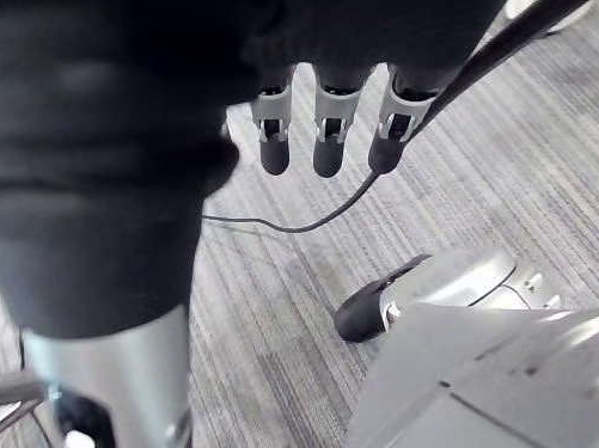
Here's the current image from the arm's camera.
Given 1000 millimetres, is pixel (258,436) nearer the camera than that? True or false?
True.
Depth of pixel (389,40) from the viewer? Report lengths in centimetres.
7.5 centimetres.
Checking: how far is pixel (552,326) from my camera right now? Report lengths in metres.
0.161 metres.
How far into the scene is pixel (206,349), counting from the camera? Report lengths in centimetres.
60.5 centimetres.
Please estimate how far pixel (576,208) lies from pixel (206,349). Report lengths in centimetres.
60.4 centimetres.
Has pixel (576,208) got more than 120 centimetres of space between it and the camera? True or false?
False.
